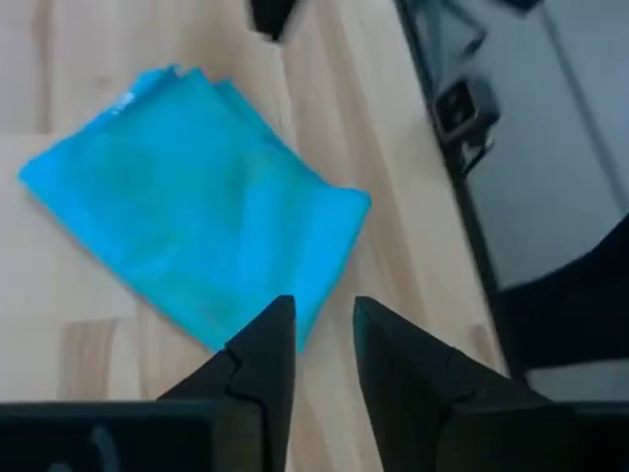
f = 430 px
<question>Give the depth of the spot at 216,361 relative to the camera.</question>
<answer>6.9 cm</answer>
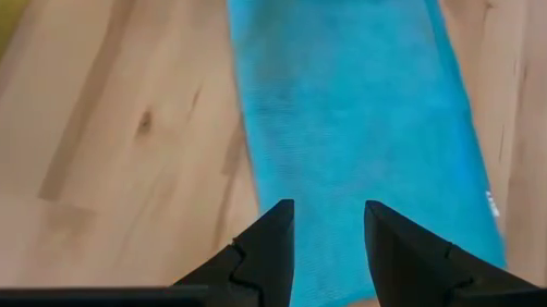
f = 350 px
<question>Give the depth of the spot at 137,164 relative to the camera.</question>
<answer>25.3 cm</answer>
